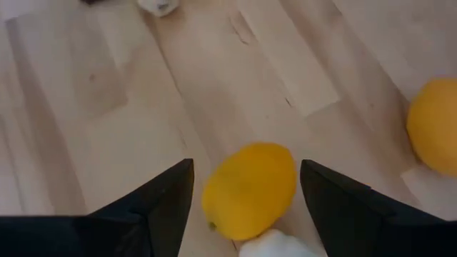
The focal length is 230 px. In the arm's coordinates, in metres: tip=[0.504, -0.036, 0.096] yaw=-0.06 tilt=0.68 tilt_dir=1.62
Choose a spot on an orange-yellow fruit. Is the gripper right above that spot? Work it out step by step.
Orange-yellow fruit: at (250, 188)
Where the gripper would land: (251, 181)
Error right in the picture: about -0.001 m
Error up in the picture: about -0.005 m
Picture right, in the arm's axes = (cos(yaw), sin(yaw)) = (cos(-0.06), sin(-0.06)) = (0.998, -0.060)
Picture up, in the arm's axes = (-sin(yaw), cos(yaw)) = (0.060, 0.998)
Move = error right * picture right + error up * picture up = -0.001 * (0.998, -0.060) + (-0.005) * (0.060, 0.998) = (-0.001, -0.005) m
Target = tip + move = (0.504, -0.036) + (-0.001, -0.005) = (0.503, -0.041) m
Distance to move = sqrt((-0.001)^2 + (-0.005)^2) = 0.005 m
Lined up (within 0.02 m)? 0.005 < 0.02, so yes
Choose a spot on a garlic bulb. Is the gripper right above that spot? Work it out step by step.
Garlic bulb: at (275, 245)
Where the gripper would land: (251, 181)
Error right in the picture: about 0.014 m
Error up in the picture: about -0.039 m
Picture right, in the arm's axes = (cos(yaw), sin(yaw)) = (cos(-0.06), sin(-0.06)) = (0.998, -0.060)
Picture up, in the arm's axes = (-sin(yaw), cos(yaw)) = (0.060, 0.998)
Move = error right * picture right + error up * picture up = 0.014 * (0.998, -0.060) + (-0.039) * (0.060, 0.998) = (0.012, -0.040) m
Target = tip + move = (0.504, -0.036) + (0.012, -0.040) = (0.516, -0.076) m
Distance to move = sqrt(0.012^2 + (-0.040)^2) = 0.042 m
Lined up (within 0.02 m)? 0.042 >= 0.02, so no
